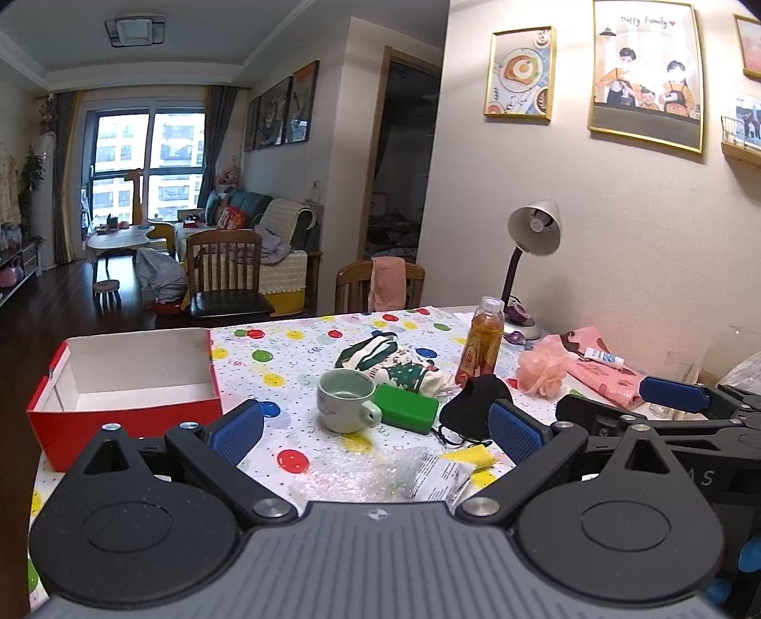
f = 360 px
Input: Cutting away the image from the bottom up, is the amber drink bottle at (x=483, y=341) gone before the desk lamp?
a) yes b) no
Output: a
Input: If the pale green mug slid into the yellow packet at (x=469, y=464), which way would the yellow packet at (x=469, y=464) get knocked from the camera's view, right or left?
a) left b) right
Output: b
Input: If someone viewed this photo upside down, would the desk lamp look lower than the amber drink bottle at (x=483, y=341) to them?
a) no b) yes
Output: b
Input: Moving sideways at a steady speed, the desk lamp would exit the picture slowest by heading which way, right or left?
a) left b) right
Output: a
Input: From the camera's viewpoint, on which side of the desk lamp is the green sponge not located: right or left?
a) right b) left
Output: a
Input: Does the right half of the photo contain less or more of the pink printed cloth at (x=604, y=372) than the left half?
a) more b) less
Output: a
